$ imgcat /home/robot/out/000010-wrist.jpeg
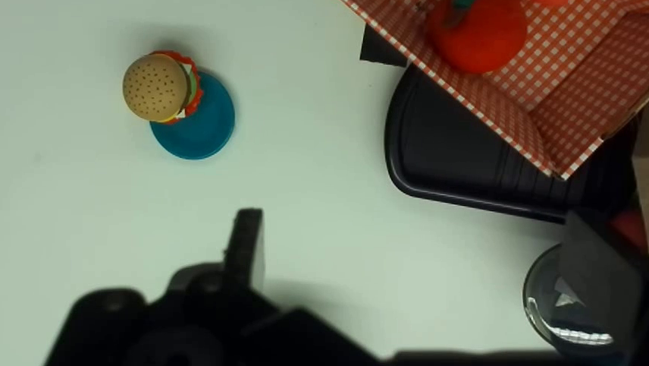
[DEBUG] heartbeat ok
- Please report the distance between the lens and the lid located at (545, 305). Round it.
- Approximately 56 centimetres.
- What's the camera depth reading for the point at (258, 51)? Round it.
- Approximately 61 centimetres.
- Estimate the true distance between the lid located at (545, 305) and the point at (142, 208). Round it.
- Approximately 46 centimetres.
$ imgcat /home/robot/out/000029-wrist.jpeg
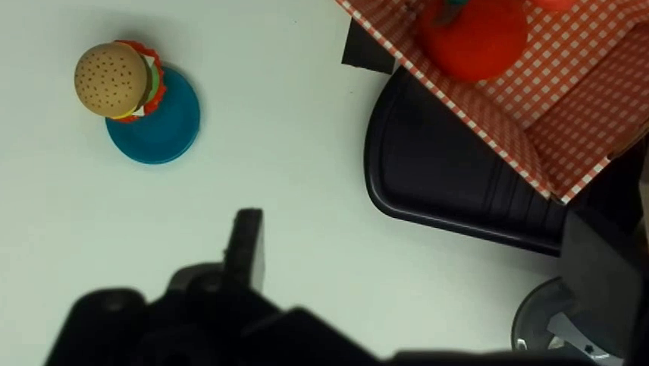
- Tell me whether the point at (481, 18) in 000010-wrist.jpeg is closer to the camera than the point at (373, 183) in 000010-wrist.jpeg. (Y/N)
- Y.
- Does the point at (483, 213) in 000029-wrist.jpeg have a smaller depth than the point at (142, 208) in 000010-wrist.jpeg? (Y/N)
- Y.
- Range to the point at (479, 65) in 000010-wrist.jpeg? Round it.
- Approximately 50 centimetres.
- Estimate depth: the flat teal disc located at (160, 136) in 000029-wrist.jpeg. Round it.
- Approximately 57 centimetres.
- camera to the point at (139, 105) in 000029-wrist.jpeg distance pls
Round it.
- Approximately 51 centimetres.
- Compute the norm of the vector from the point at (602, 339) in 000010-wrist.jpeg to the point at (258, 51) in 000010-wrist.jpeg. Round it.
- Approximately 46 centimetres.
